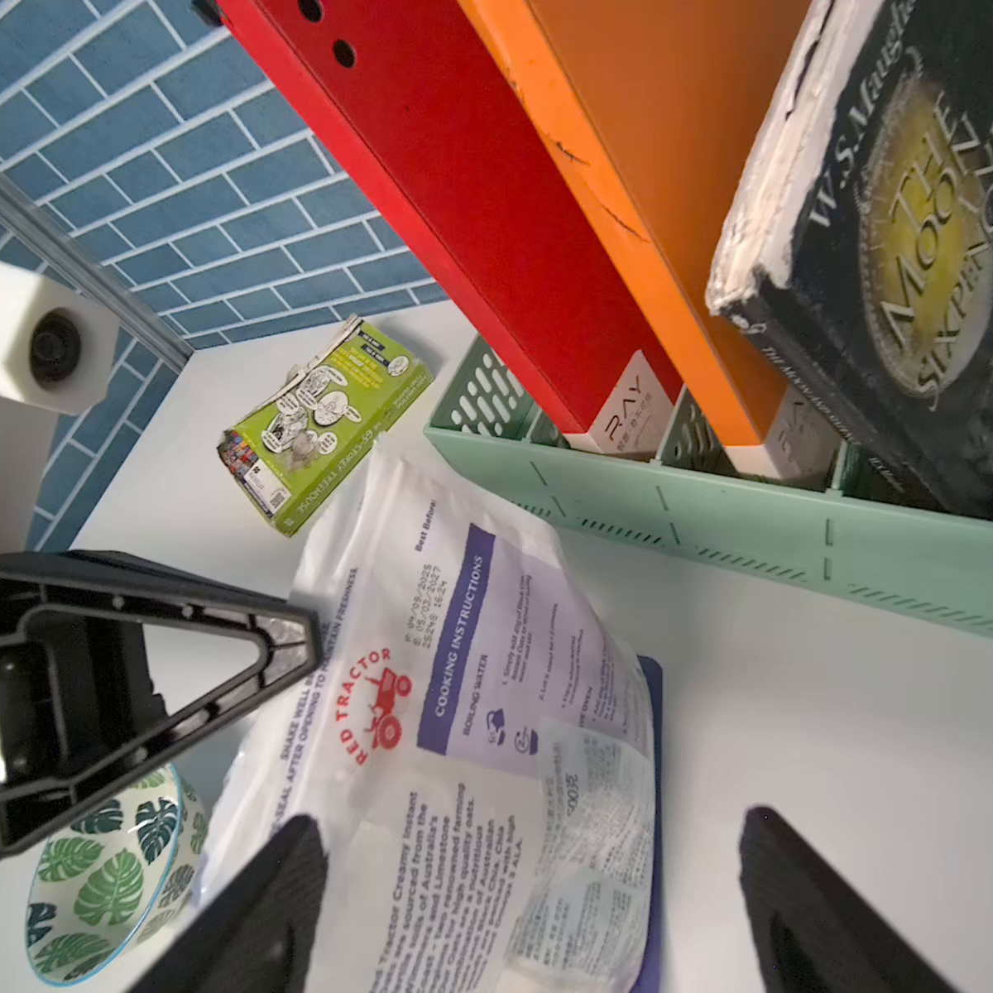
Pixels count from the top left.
Operator: What's the forward offset of the leaf-patterned breakfast bowl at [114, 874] from the fingertips along the tool axis? Roughly is fine.
Robot: 18 centimetres
Operator: Which way and how far, horizontally and vertically, to line the fingers up with the leaf-patterned breakfast bowl? Roughly is fine.
Robot: Left: 28 centimetres; down: 29 centimetres
